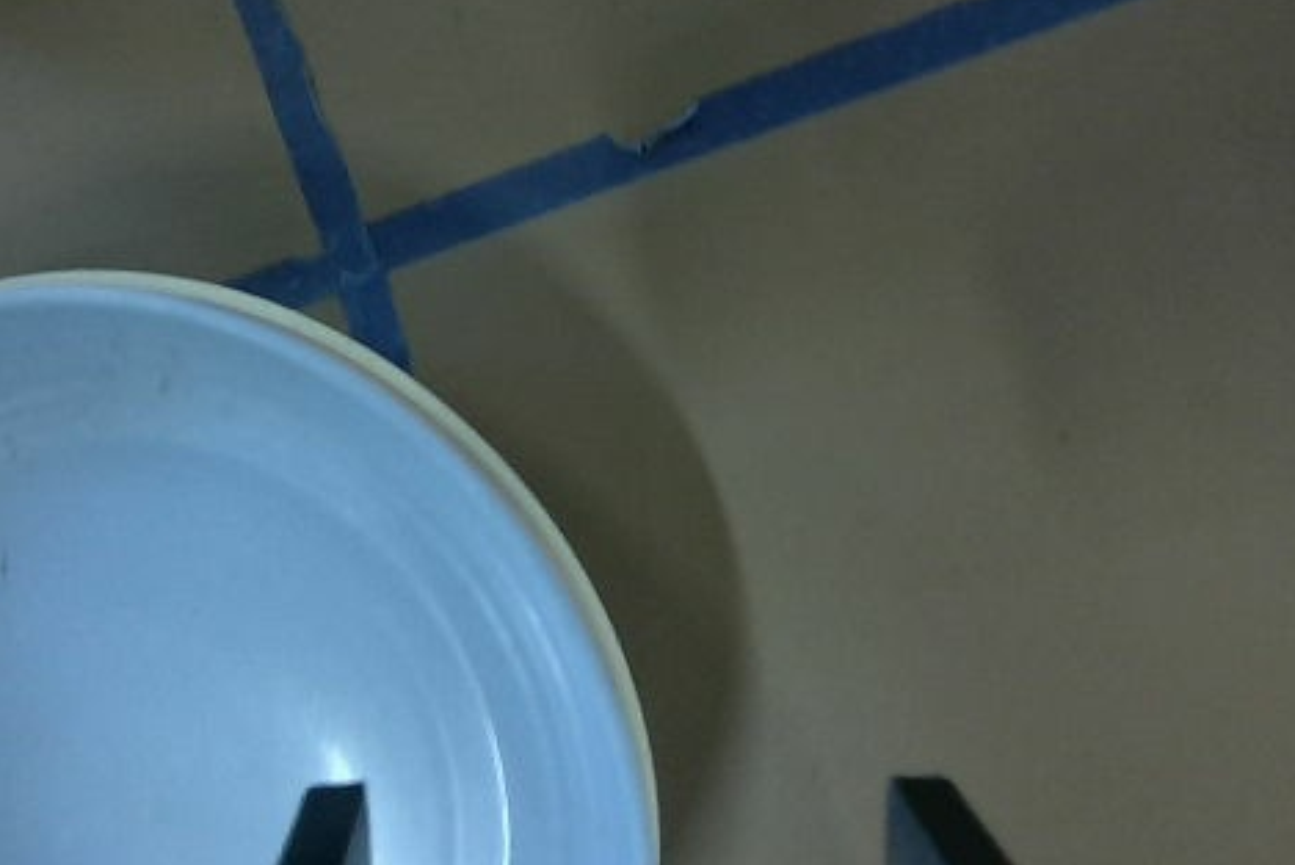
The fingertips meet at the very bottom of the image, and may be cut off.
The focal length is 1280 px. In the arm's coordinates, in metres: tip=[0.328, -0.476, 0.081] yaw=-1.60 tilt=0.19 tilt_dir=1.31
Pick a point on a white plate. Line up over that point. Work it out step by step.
White plate: at (78, 567)
Going straight down, the gripper lands at: (676, 656)
Offset right in the image ≈ -0.118 m
Offset up in the image ≈ 0.017 m
Image right, in the arm's axes = (cos(yaw), sin(yaw)) = (cos(-1.60), sin(-1.60)) = (-0.029, -1.000)
Image up, in the arm's axes = (-sin(yaw), cos(yaw)) = (1.000, -0.029)
Move = offset right × image right + offset up × image up = -0.118 × (-0.029, -1.000) + 0.017 × (1.000, -0.029) = (0.020, 0.118) m
Goal = tip + move = (0.328, -0.476) + (0.020, 0.118) = (0.348, -0.358) m
Distance to move = √(0.020² + 0.118²) = 0.120 m
Lined up to begin with (within 0.02 m)? 0.120 ≥ 0.02, so no
